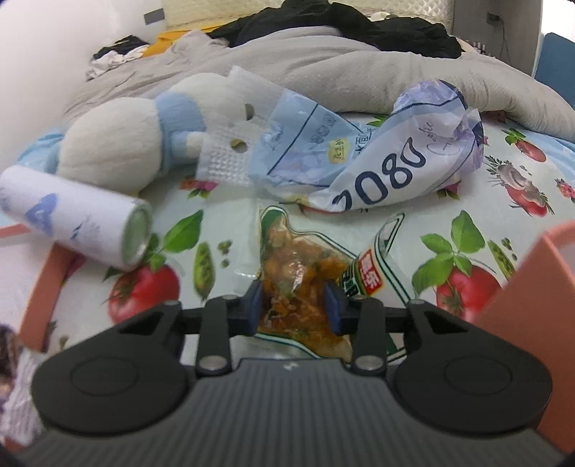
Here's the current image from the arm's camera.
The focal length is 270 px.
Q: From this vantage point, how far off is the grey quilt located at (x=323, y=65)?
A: 34.4 centimetres.
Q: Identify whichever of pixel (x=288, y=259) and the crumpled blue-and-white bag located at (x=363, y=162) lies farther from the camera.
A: The crumpled blue-and-white bag located at (x=363, y=162).
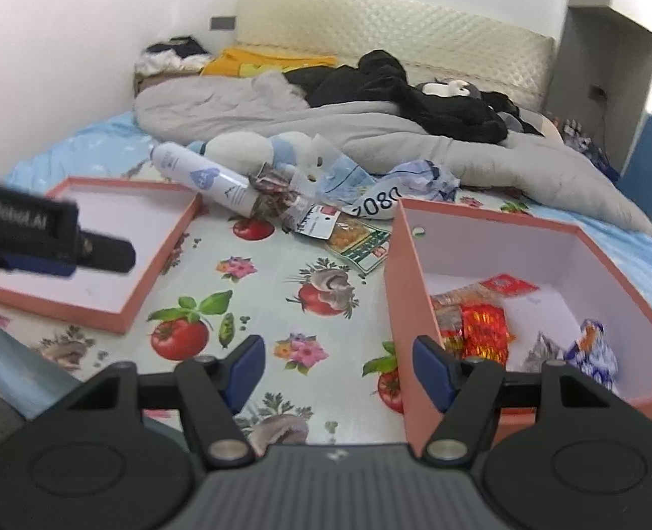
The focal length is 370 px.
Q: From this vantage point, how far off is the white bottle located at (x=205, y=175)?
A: 58.6 centimetres.
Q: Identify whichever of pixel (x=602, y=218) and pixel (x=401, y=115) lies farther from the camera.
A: Pixel (x=401, y=115).
